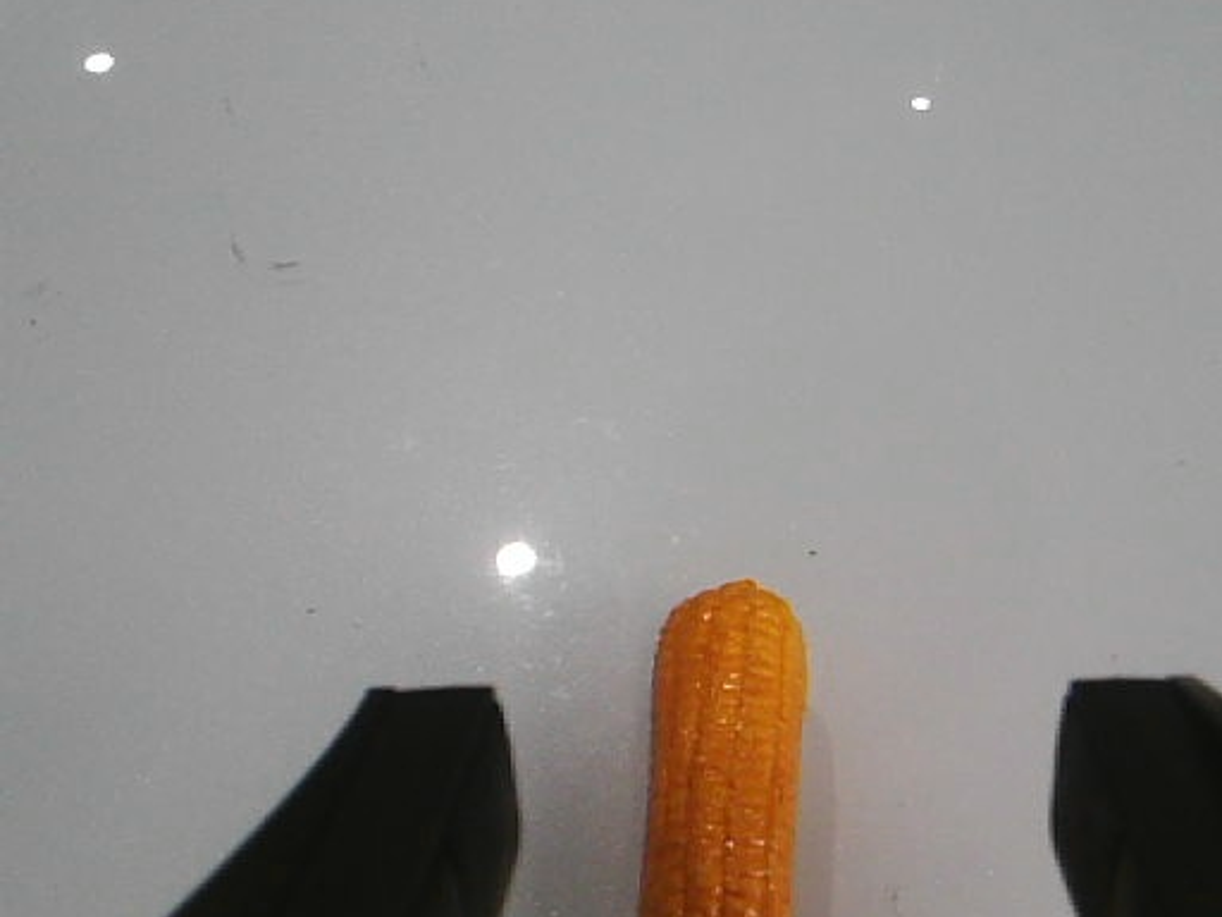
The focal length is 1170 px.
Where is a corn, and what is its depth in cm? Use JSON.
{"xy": [729, 829], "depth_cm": 29.8}
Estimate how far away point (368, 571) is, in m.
0.39
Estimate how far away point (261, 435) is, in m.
0.42
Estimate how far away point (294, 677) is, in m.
0.36
